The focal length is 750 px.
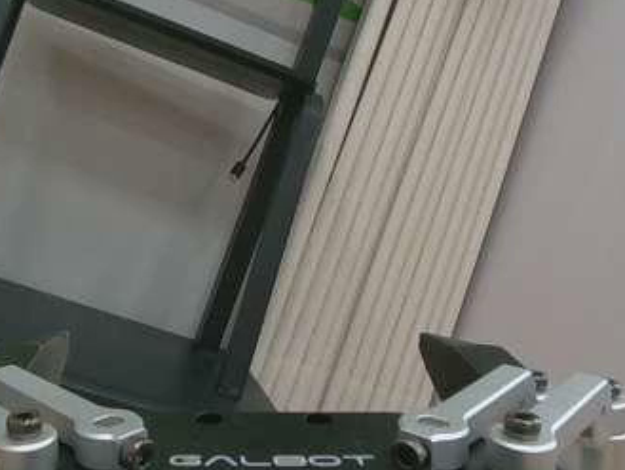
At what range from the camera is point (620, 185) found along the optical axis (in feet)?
4.18

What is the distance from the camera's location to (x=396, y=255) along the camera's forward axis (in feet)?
4.71

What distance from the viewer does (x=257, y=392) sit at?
124.4 cm

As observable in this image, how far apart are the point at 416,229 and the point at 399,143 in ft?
0.54

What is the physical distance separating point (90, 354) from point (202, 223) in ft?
1.43

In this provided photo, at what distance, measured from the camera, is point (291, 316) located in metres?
1.38

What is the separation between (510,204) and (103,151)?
2.582ft

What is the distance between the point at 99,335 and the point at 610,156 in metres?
0.90

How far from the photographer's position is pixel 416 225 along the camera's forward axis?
4.726 ft

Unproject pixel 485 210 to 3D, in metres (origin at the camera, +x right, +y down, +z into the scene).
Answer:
(0.327, -0.050, 1.487)

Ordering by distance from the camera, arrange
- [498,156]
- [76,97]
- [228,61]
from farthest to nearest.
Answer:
[498,156] > [76,97] > [228,61]

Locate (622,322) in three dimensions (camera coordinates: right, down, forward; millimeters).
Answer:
(459, 128, 1197)

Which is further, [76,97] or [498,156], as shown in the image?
[498,156]

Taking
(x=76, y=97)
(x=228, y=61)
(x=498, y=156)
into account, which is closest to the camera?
(x=228, y=61)

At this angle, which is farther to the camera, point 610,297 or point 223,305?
point 223,305

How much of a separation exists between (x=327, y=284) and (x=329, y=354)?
0.13 meters

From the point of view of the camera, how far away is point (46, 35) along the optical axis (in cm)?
129.2

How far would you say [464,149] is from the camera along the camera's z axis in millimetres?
1453

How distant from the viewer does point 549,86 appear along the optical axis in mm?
1490

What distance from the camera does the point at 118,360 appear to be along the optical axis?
1.10 meters

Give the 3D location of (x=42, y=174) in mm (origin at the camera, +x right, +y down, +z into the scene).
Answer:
(-501, -112, 1330)

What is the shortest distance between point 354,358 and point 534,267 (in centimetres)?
36.3
